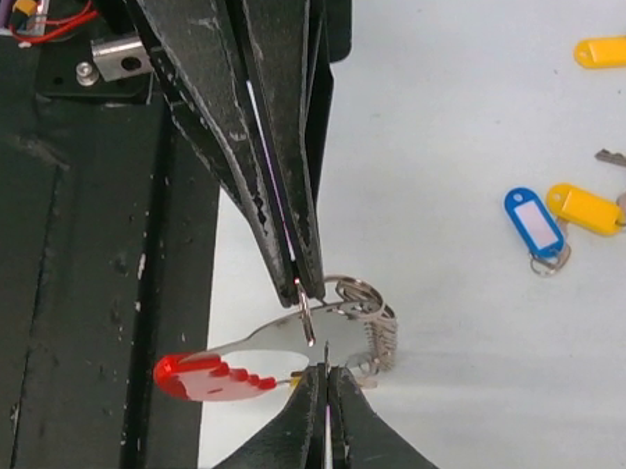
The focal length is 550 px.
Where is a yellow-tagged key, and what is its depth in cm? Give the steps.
Location: (575, 205)
Opposite edges: (549, 194), (622, 225)
Span in pixels = sqrt((622 - 549)^2 + (225 - 194)^2) = 79 px
Real span: about 4.8 cm
Distance = focal length * real span / span in pixels = 550 * 4.8 / 79 = 33.4 cm
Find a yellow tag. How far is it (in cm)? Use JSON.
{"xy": [603, 52], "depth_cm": 35.7}
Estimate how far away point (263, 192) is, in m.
0.128
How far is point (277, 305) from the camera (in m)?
0.321
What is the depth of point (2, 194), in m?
0.330
